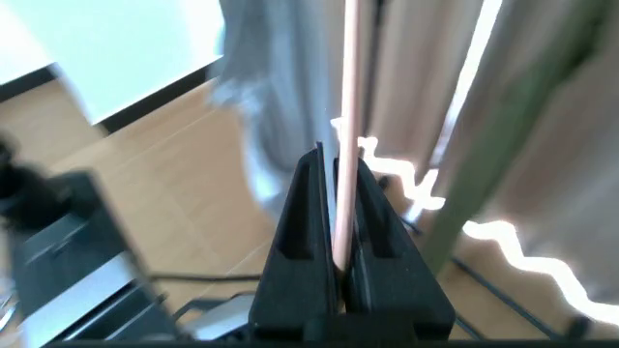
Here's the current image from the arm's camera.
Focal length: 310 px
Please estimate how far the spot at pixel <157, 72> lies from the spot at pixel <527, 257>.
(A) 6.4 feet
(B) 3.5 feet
(A)

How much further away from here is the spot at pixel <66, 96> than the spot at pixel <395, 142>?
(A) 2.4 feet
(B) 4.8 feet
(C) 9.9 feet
(A)

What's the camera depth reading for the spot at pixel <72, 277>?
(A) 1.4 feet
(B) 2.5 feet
(A)

